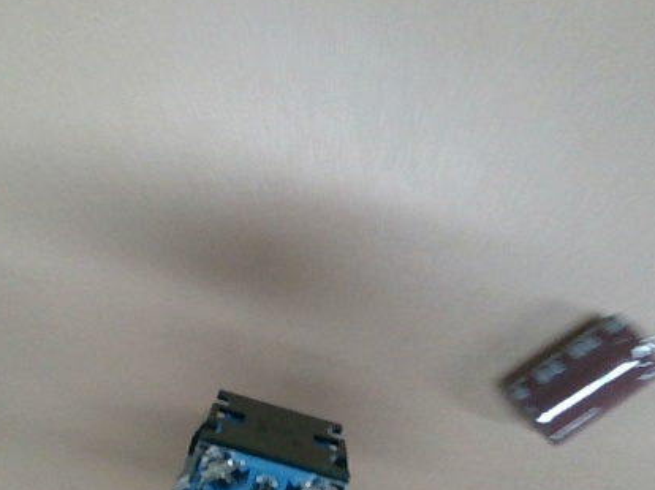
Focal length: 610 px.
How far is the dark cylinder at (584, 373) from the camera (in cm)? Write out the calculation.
Actual size: about 5.6 cm
Edges: (520, 417), (643, 333)
Size in the image = sqrt((643 - 520)^2 + (417 - 333)^2) = 149 px
Depth = focal length * actual size / size in the image = 610 * 5.6 / 149 = 22.9 cm
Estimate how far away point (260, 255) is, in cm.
25.0
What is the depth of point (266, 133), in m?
0.24
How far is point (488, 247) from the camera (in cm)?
24.7
